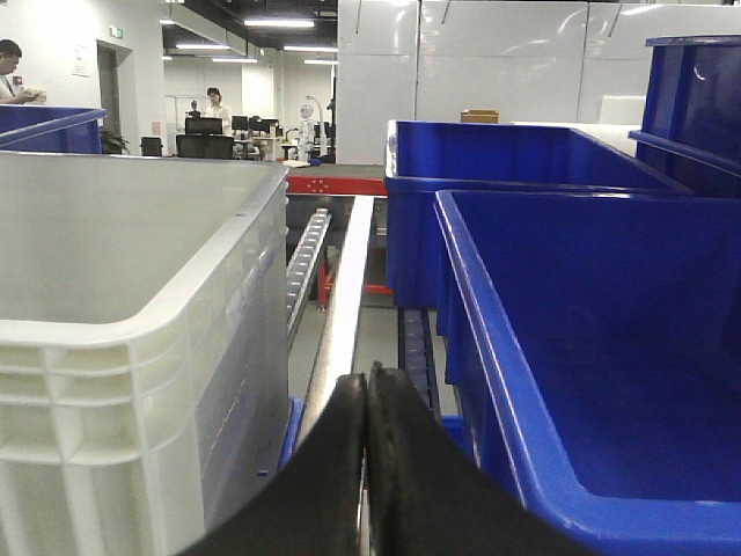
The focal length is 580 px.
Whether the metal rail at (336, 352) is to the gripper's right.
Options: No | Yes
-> No
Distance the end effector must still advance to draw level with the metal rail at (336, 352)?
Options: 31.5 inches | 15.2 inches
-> 15.2 inches
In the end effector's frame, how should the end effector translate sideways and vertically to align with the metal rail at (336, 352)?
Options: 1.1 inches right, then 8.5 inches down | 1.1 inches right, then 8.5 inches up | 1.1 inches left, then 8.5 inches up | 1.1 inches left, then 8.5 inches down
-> 1.1 inches left, then 8.5 inches down
